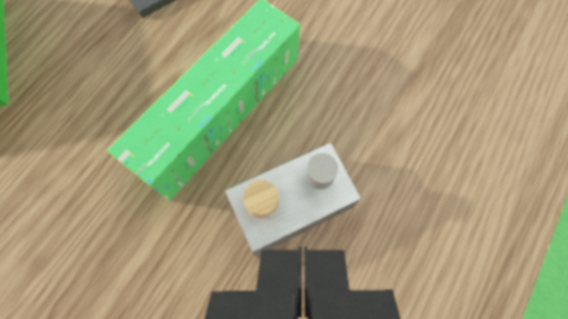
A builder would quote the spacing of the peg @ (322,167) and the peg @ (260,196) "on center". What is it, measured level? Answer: 0.04 m
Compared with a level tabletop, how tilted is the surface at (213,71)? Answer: 0 deg
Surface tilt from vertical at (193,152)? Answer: 0 deg
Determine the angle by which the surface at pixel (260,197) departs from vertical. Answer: 90 deg
